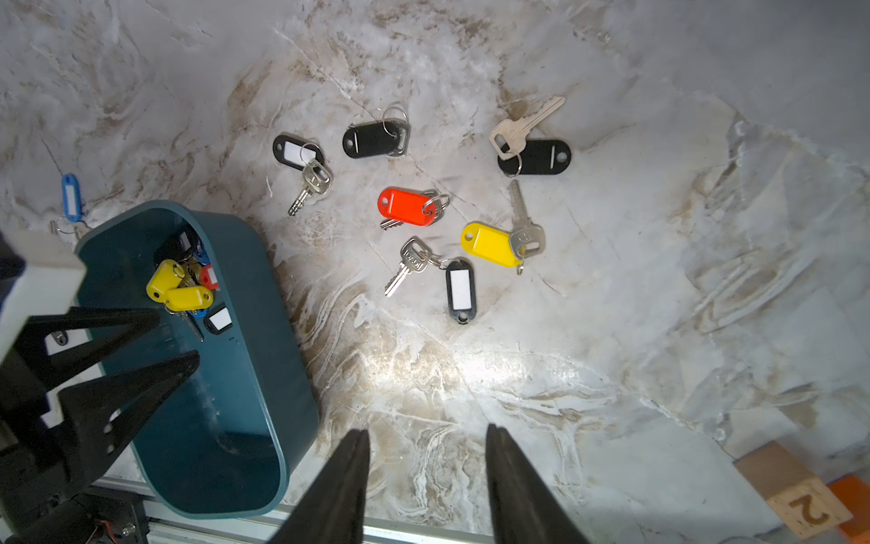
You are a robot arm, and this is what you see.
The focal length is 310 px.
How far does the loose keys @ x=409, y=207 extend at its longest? 0.056 m
